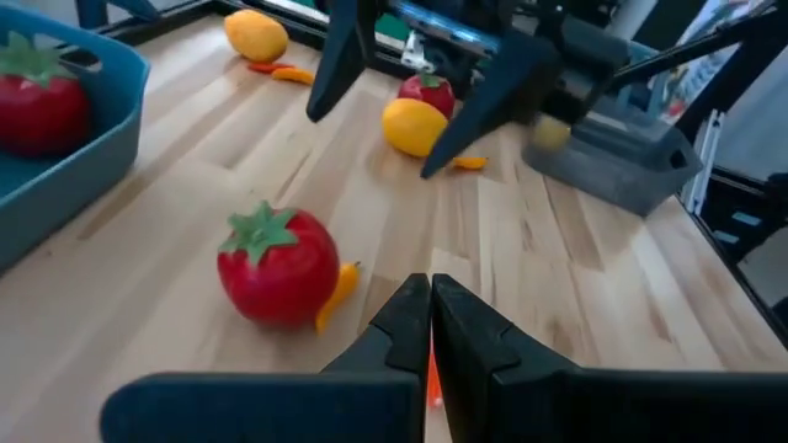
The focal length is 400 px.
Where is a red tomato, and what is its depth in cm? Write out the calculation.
Position in the image: (280, 284)
Edge pixels: (220, 253), (336, 278)
Apparent size = √((336 - 220)² + (278 - 253)²) = 119 px
Real size ≈ 6.4 cm
Depth = focal length · real size / apparent size = 400 · 6.4 / 119 = 21.5 cm
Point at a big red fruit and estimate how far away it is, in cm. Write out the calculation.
Position in the image: (44, 103)
Edge pixels: (44, 49), (44, 154)
Apparent size = 154 - 49 = 105 px
Real size ≈ 7.0 cm
Depth = focal length · real size / apparent size = 400 · 7.0 / 105 = 26.7 cm
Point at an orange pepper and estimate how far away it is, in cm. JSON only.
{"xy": [293, 74], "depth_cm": 48.7}
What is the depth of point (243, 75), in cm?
46.6
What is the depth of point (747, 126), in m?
2.308
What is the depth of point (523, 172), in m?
0.493
